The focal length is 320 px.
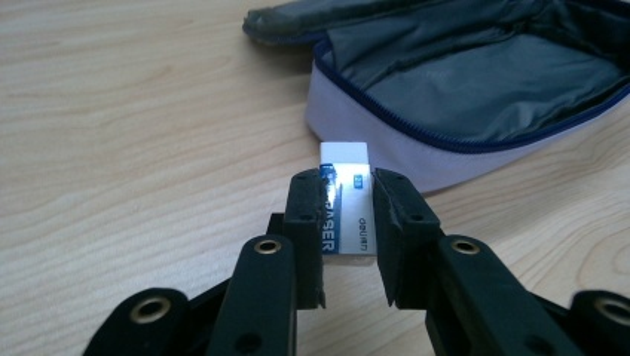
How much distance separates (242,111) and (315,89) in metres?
0.057

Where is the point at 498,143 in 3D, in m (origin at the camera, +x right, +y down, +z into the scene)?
(0.073, -0.014, 0.127)

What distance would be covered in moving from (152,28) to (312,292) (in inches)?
10.61

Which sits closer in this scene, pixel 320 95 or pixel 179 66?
pixel 320 95

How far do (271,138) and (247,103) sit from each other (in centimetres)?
3.6

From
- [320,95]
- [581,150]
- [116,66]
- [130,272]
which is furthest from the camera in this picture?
[116,66]

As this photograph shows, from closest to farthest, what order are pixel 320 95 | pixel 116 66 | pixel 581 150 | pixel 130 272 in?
pixel 130 272
pixel 320 95
pixel 581 150
pixel 116 66

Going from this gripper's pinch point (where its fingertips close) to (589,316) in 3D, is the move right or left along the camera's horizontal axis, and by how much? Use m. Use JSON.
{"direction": "right", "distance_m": 0.037}

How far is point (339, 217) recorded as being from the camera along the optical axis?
98 mm

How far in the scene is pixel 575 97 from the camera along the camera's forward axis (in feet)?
0.631

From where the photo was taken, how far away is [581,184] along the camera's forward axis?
0.177m

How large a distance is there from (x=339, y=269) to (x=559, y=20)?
256mm

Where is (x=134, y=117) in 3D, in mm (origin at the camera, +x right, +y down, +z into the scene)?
(-111, -37, 196)

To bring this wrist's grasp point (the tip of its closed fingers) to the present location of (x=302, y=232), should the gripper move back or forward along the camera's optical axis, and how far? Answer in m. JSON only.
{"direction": "back", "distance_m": 0.039}

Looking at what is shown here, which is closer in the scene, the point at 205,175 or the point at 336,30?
the point at 205,175

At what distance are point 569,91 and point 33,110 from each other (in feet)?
1.087

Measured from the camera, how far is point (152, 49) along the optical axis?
241mm

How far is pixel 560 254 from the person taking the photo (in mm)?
151

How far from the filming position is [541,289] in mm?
141

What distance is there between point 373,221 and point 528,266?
0.099 m

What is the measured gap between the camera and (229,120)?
0.647 feet

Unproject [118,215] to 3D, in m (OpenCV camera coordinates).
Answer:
(-0.096, 0.018, 0.155)

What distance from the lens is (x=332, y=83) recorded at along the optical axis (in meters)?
0.156

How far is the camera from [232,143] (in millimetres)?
187

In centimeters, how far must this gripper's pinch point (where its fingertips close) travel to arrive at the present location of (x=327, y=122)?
6.3

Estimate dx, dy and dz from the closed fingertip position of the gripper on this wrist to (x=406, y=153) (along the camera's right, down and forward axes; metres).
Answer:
(0.028, -0.018, 0.020)

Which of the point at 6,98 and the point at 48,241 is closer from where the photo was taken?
the point at 48,241
